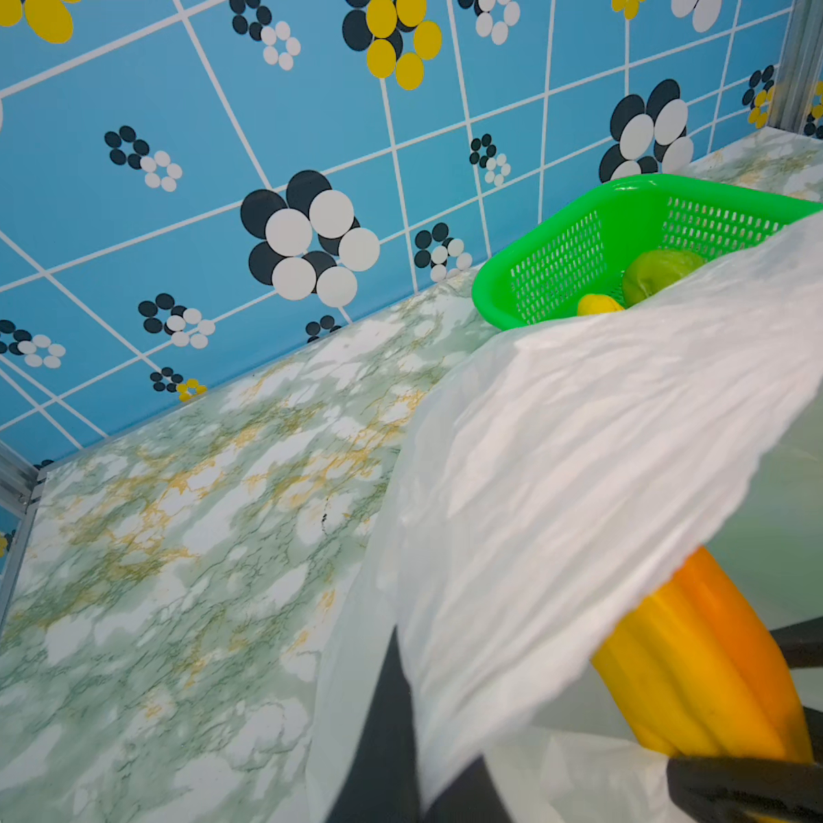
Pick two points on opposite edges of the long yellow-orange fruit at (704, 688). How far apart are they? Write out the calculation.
Physical span ≈ 5.3 cm
Edge pixels: (635, 736), (773, 641)
Span in the image = √((773 - 635)² + (736 - 641)²) = 168 px
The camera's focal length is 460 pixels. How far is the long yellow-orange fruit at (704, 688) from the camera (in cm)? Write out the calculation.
Distance from the camera = focal length · physical span / span in the image = 460 · 5.3 / 168 = 14.5 cm
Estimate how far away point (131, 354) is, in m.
0.573
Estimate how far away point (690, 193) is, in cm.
46.2
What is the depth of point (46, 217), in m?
0.468
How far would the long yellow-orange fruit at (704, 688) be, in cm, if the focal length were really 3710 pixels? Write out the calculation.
Distance from the camera = focal length · physical span / span in the image = 3710 · 5.3 / 168 = 117.0 cm
